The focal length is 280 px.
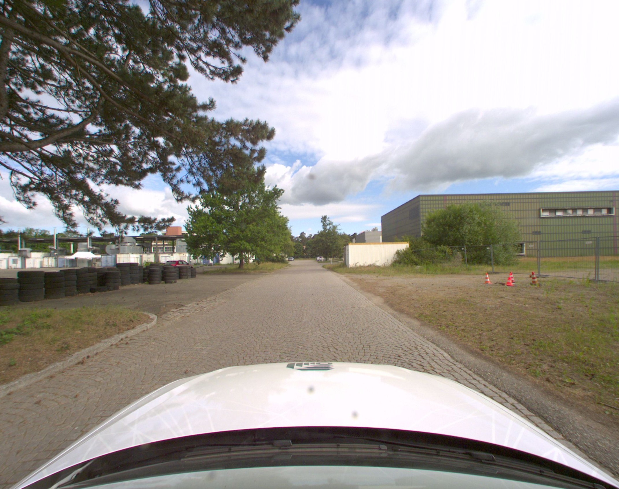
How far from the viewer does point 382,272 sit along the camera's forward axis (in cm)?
2314

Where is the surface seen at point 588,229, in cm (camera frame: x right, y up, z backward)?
(4175, 218, -4279)

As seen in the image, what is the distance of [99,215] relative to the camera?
963 centimetres

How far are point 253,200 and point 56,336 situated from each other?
24504 mm

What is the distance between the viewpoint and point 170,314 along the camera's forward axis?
24.9 ft

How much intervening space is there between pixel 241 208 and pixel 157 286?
60.0 ft

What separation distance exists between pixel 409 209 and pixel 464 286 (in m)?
37.2

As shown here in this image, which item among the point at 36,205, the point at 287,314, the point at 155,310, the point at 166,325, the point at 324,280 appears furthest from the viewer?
the point at 324,280

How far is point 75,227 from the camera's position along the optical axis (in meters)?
8.49

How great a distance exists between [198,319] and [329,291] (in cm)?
618

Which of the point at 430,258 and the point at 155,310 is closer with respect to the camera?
the point at 155,310

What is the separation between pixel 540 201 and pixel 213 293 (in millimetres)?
50262

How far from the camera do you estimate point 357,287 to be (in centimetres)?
1338

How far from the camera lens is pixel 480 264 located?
1048 inches

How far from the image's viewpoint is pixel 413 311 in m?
7.48

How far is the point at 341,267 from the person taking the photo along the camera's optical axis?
3020 cm

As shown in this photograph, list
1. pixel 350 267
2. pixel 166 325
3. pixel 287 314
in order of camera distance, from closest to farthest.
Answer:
pixel 166 325 < pixel 287 314 < pixel 350 267

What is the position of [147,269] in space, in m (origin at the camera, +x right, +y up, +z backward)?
(-10.98, -1.72, -18.78)

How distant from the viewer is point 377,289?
40.9 feet

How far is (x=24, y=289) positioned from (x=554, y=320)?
1674cm

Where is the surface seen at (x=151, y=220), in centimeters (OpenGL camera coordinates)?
(-646, 94, -1141)

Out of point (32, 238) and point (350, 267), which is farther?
point (350, 267)
